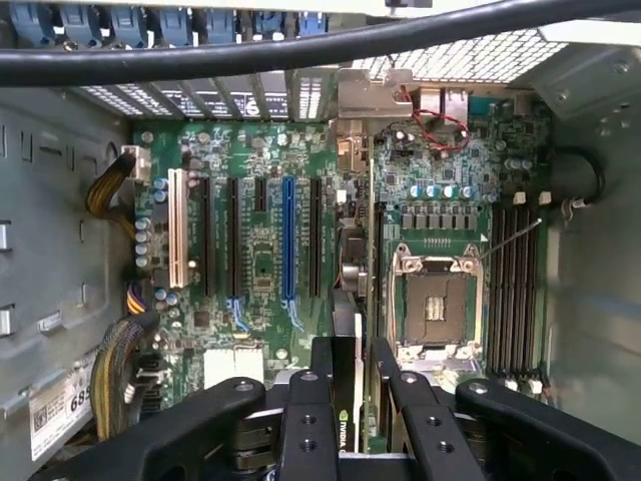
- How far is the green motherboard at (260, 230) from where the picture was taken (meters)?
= 0.301
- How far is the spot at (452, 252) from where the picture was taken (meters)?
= 0.309
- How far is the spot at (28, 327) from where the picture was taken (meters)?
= 0.192
